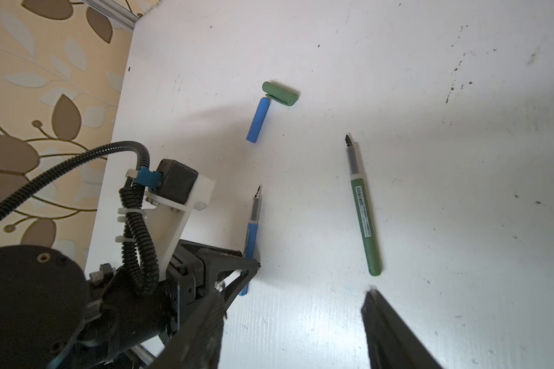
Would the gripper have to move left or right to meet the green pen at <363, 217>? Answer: right
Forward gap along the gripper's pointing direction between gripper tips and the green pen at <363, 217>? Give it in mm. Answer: 108
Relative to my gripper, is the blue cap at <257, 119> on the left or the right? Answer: left
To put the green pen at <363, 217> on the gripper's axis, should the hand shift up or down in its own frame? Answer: down
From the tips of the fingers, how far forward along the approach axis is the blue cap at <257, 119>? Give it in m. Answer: 0.247
